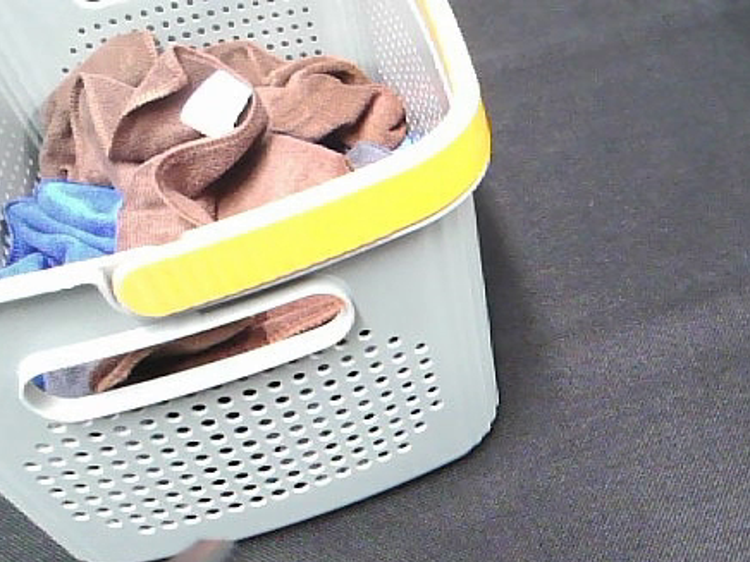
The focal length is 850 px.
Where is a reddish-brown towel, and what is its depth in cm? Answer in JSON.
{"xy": [222, 129], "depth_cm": 44.8}
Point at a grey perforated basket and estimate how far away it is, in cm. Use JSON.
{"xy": [291, 447], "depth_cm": 38.1}
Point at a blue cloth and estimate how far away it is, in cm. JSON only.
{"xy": [54, 226], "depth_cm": 47.4}
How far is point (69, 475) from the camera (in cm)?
35.4
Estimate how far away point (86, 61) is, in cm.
55.6
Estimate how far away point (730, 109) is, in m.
0.614
